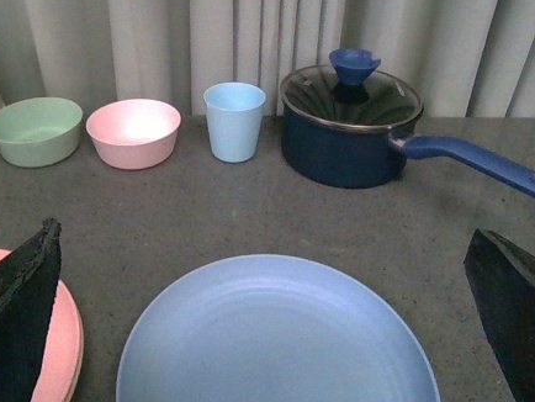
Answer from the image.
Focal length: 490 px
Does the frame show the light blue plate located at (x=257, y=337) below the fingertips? yes
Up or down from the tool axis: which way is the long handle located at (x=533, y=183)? down
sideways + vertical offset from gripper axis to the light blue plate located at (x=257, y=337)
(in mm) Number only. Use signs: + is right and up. [21, -269]
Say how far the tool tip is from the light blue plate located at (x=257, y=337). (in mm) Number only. 326
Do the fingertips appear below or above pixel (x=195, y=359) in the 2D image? above
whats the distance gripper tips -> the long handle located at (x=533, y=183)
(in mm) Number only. 424
